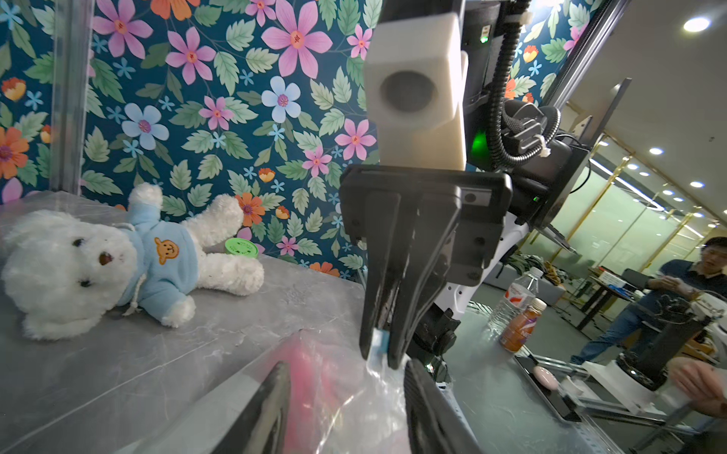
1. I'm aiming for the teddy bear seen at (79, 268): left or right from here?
Left.
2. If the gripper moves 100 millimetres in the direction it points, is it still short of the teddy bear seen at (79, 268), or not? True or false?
True.
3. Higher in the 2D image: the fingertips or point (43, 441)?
The fingertips.
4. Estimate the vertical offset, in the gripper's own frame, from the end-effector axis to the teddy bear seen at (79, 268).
Down: 85 millimetres.
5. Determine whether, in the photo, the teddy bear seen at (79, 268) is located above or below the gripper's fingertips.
Above.
